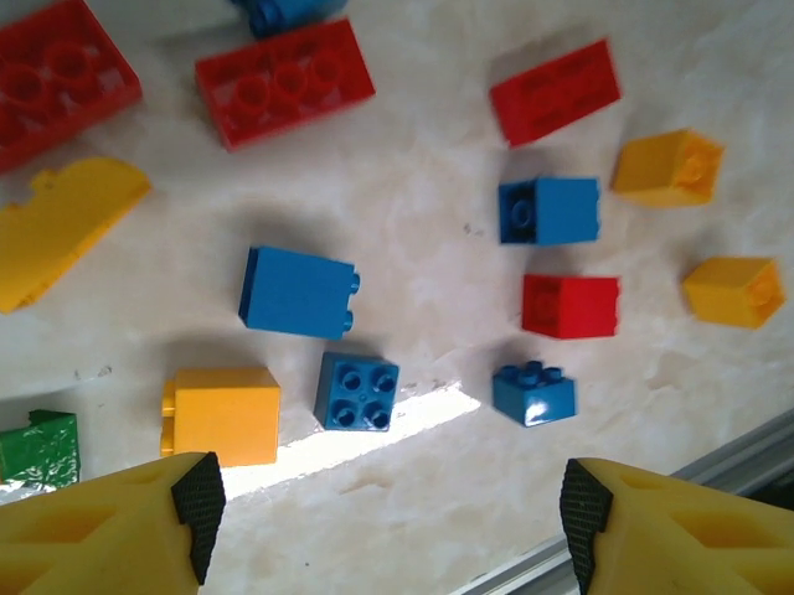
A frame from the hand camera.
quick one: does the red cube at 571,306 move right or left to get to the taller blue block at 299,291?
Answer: Left.
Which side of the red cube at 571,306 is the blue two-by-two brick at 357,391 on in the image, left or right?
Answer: Left.
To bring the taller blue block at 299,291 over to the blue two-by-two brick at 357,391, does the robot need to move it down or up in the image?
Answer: Down.
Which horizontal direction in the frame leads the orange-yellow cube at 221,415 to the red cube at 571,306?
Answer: Right.
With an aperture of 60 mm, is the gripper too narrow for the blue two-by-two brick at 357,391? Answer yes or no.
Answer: No.
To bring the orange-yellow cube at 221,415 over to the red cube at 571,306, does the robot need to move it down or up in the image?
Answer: Up.
